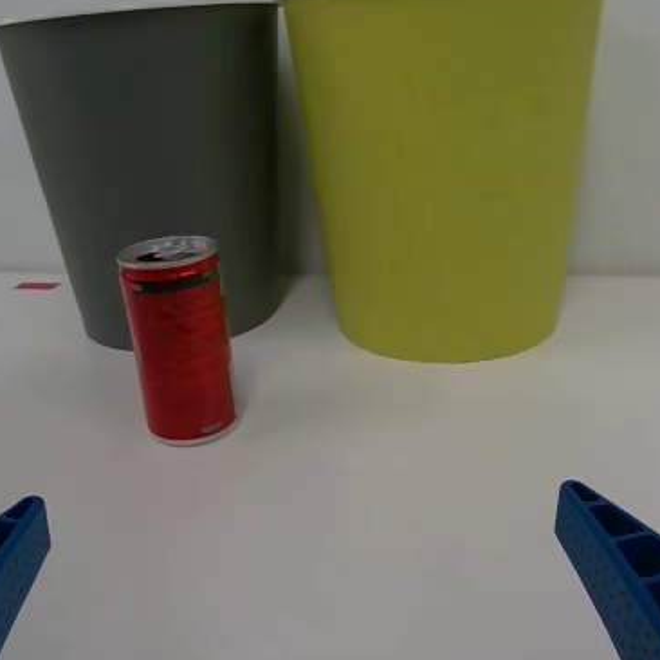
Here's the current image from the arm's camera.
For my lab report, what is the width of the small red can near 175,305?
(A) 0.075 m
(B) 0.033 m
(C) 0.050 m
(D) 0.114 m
(C)
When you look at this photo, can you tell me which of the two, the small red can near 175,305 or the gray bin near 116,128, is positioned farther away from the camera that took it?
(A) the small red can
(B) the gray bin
(B)
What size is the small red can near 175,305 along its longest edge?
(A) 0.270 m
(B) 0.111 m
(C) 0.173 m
(B)
